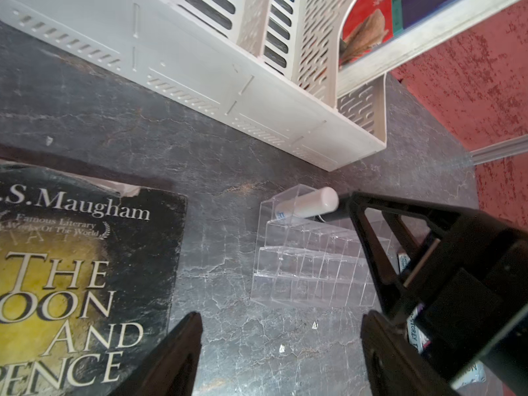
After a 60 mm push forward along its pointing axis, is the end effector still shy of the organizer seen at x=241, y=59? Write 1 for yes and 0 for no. 1
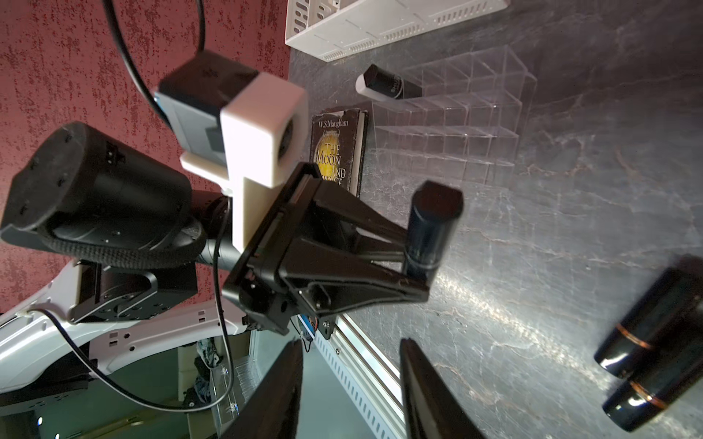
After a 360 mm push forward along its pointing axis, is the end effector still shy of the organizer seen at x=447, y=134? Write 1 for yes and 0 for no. 0
